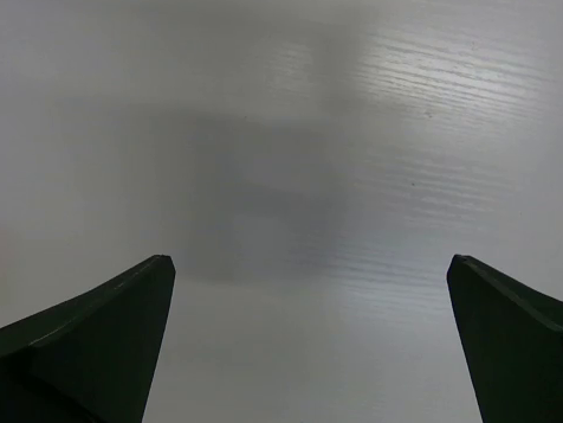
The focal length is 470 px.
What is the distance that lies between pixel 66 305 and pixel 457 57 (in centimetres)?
19.3

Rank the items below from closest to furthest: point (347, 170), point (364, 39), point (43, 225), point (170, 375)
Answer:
point (364, 39) < point (347, 170) < point (43, 225) < point (170, 375)

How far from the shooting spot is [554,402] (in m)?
0.082

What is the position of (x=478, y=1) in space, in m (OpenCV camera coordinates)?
(0.091, -0.097, 0.204)

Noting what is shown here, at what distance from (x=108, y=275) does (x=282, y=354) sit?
0.108 metres

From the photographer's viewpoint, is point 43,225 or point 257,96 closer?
point 257,96

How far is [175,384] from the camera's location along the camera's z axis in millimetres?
288

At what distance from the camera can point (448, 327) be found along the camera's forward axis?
0.257 meters

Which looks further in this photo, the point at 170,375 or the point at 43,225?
the point at 170,375

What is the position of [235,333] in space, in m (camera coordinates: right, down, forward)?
(-0.026, 0.070, 0.273)

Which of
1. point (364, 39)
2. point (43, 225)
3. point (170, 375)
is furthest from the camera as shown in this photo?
point (170, 375)

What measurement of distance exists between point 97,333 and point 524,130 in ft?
0.684

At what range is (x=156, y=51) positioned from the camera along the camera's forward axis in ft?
0.752

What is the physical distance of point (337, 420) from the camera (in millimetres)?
283

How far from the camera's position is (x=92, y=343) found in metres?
0.099

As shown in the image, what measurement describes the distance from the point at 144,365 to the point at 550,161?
0.679 ft

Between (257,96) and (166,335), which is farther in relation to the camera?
(166,335)

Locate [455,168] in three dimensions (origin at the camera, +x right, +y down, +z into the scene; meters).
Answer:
(0.089, -0.022, 0.229)

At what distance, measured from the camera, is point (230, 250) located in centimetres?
25.7

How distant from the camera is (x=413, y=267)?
24.8 centimetres

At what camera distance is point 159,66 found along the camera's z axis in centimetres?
23.1

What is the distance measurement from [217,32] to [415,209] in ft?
0.434

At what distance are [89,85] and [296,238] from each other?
0.130 m
